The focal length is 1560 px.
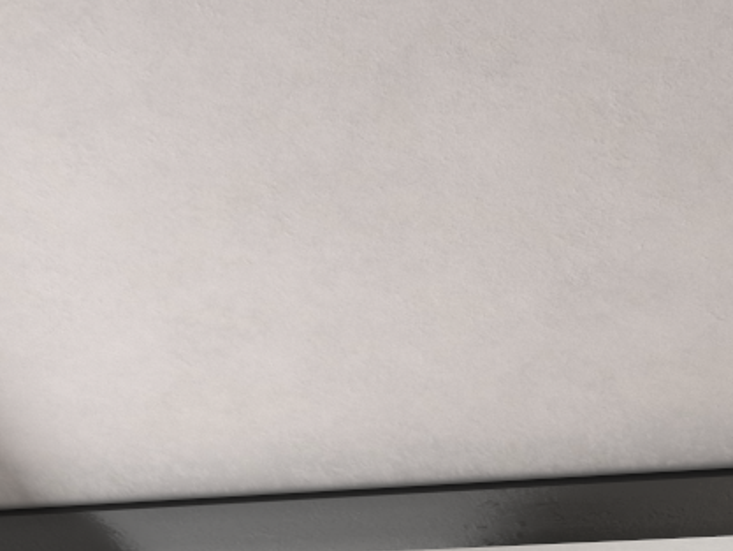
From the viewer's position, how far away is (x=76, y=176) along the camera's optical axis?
1.97 meters

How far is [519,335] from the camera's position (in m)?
2.04

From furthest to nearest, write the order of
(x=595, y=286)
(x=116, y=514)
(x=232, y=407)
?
1. (x=116, y=514)
2. (x=232, y=407)
3. (x=595, y=286)

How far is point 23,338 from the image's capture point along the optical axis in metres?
2.23

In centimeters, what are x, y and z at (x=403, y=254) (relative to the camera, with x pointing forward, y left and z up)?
(197, -5, 3)

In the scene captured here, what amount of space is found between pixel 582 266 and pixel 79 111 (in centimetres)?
64

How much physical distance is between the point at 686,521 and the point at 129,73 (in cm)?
105

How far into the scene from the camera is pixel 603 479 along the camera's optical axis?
2.23 m

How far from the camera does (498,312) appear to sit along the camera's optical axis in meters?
2.02

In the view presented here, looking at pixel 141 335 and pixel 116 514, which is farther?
pixel 116 514

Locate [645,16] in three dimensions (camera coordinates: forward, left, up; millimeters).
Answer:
(1645, -292, 269)

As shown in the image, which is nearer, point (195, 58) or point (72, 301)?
point (195, 58)

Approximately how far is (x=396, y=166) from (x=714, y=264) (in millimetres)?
406

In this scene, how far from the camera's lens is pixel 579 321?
2.00 metres

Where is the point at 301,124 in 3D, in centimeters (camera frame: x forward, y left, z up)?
(184, 8, 17)

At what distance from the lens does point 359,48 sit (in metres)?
1.74

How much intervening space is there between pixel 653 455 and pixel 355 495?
463 mm

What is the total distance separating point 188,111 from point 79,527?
0.96 metres

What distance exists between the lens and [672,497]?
7.29 ft

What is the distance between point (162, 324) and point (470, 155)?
55 cm

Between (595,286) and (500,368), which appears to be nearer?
(595,286)

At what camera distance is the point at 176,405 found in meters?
2.28

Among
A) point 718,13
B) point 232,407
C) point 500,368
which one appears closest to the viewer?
point 718,13
